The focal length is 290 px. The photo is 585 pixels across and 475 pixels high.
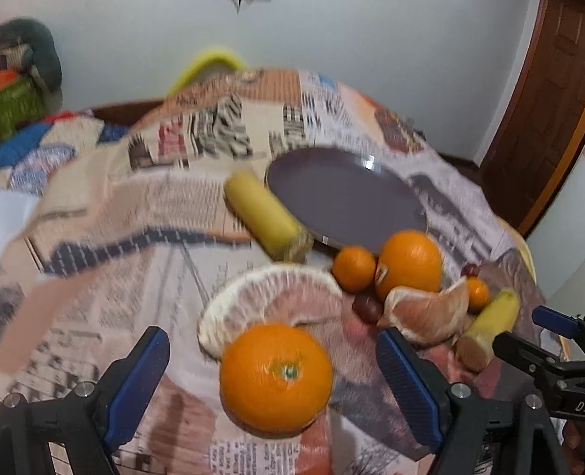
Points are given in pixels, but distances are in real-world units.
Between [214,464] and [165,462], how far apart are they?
0.029 meters

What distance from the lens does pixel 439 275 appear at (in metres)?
0.202

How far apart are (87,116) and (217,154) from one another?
2.430ft

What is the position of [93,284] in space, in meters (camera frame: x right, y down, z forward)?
(-0.156, 0.035, 0.186)

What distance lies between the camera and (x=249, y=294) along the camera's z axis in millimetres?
191

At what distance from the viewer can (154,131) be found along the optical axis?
36.4 centimetres

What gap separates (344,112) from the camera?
630 millimetres

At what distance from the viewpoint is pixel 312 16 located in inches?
46.30

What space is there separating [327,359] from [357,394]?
45mm

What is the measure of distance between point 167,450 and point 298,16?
5.390 feet

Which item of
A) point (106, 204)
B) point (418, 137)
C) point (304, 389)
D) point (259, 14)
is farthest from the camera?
point (259, 14)

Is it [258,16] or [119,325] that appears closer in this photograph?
[119,325]

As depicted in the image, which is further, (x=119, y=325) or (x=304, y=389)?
(x=119, y=325)

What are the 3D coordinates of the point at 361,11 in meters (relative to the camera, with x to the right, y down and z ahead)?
(0.397, -1.232, 1.180)

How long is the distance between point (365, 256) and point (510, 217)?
7.459 ft

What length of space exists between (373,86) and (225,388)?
1813 millimetres

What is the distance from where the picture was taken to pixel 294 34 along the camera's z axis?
4.071 ft

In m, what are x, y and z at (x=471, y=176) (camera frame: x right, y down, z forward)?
(1.502, -0.525, 2.040)

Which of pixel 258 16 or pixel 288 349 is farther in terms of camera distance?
pixel 258 16

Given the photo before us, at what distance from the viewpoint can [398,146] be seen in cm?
53.0

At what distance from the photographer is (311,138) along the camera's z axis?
0.512 m

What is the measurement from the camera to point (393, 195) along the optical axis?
352mm

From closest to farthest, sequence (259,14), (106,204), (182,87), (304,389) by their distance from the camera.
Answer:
(304,389) < (106,204) < (259,14) < (182,87)
